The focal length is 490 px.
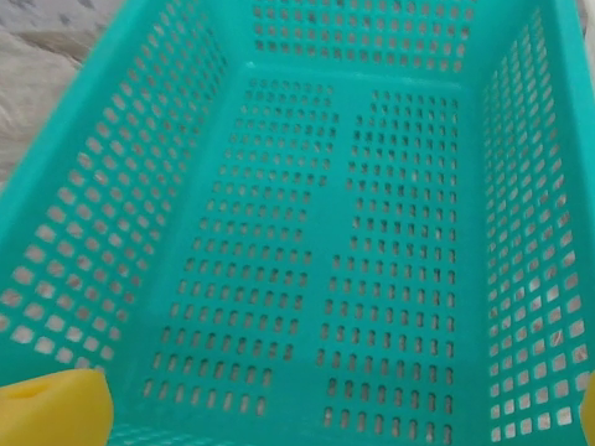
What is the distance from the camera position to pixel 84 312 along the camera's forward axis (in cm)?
25.4

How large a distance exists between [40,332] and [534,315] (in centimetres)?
22.2

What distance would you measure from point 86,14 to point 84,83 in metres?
0.258

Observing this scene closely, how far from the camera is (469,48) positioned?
33.9 centimetres

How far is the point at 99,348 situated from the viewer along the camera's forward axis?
0.259 meters

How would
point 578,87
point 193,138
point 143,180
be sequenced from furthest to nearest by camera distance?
point 193,138 > point 143,180 > point 578,87

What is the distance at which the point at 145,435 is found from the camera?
0.241 m

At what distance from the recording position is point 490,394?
0.244 meters

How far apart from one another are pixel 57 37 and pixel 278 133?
0.239 m

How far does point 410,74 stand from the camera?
0.372m

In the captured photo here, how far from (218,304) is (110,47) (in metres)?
0.153

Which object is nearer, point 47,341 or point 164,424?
point 47,341

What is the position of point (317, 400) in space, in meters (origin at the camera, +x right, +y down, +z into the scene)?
(0.011, 0.094, 0.259)

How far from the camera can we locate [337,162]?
1.127 ft

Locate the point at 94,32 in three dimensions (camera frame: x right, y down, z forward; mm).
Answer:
(-183, -172, 451)

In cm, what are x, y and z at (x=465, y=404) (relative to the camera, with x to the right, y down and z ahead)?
(8.9, 9.6, 25.2)

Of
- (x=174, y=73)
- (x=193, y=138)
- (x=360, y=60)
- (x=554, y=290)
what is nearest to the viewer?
(x=554, y=290)

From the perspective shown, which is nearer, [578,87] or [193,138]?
[578,87]

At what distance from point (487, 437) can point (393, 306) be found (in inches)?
3.33

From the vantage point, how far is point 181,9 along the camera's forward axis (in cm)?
31.7

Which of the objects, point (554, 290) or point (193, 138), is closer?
point (554, 290)

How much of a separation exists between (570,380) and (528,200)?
102mm

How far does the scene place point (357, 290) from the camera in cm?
29.1
